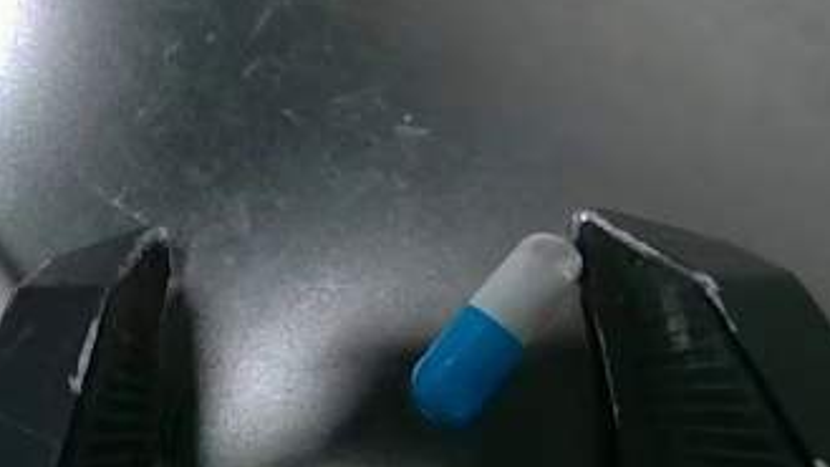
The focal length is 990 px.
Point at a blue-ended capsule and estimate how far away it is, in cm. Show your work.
Location: (457, 377)
Opposite edges: (426, 416), (566, 240)
Apparent span = sqrt((566 - 426)^2 + (416 - 240)^2) = 225 px
Real span ≈ 2.3 cm
Distance = focal length * real span / apparent span = 990 * 2.3 / 225 = 10.1 cm
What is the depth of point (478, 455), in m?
0.098
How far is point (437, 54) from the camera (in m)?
0.112
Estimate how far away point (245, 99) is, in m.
0.112
